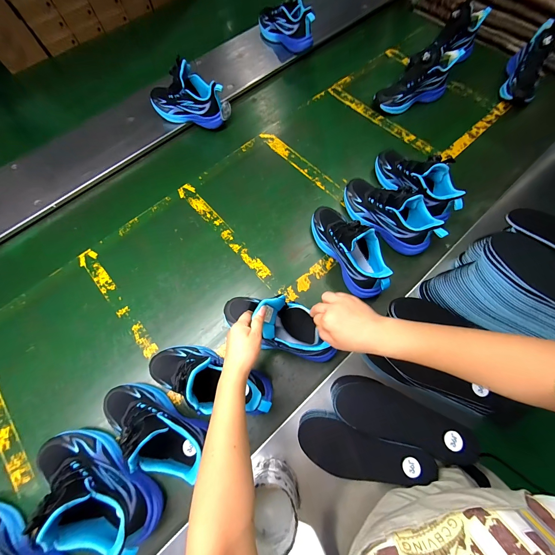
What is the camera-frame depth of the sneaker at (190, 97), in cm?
71.6
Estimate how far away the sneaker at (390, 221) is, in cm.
59.4
